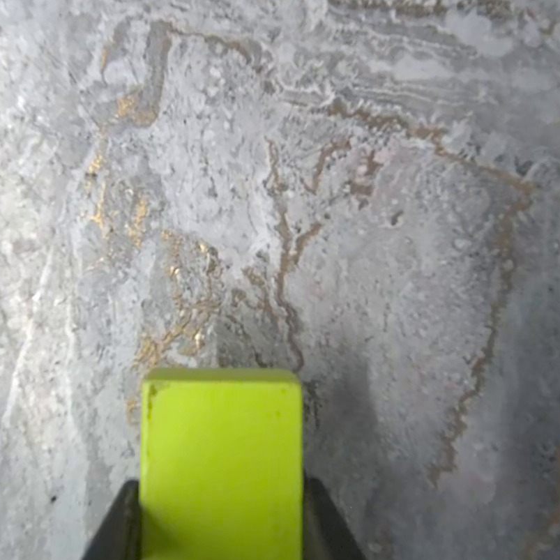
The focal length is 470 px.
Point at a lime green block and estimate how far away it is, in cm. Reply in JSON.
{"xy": [220, 475], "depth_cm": 8.1}
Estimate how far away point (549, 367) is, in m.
0.118
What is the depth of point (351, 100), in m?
0.117
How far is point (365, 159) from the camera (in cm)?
11.8
